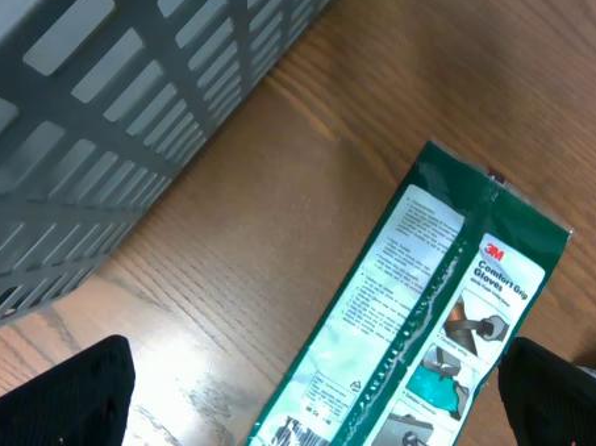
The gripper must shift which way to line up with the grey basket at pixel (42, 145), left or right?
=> left
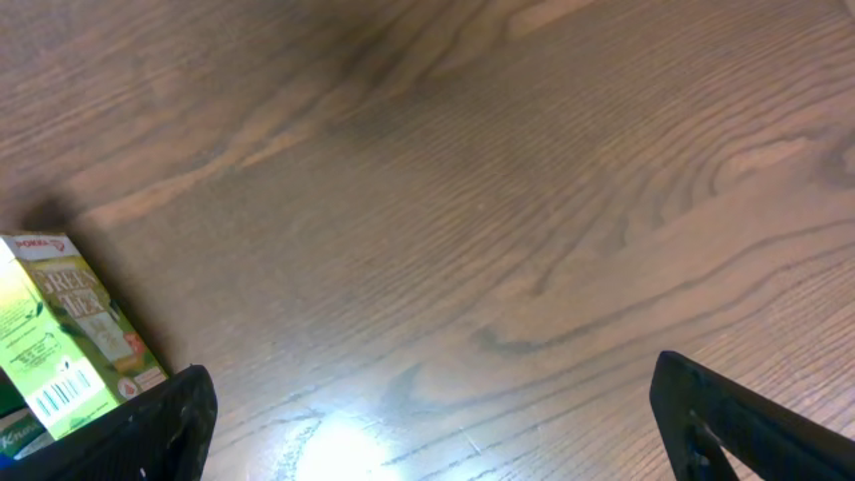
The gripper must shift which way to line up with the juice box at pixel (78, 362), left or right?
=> left
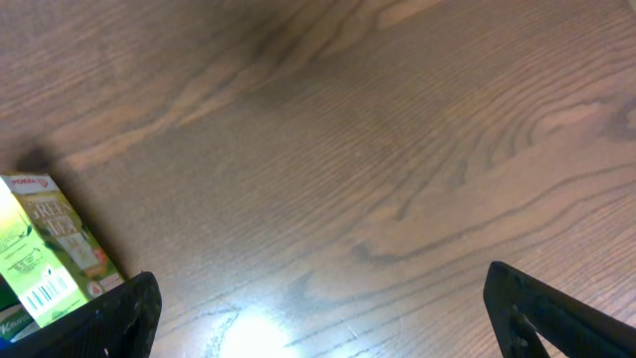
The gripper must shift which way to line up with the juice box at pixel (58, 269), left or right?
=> left
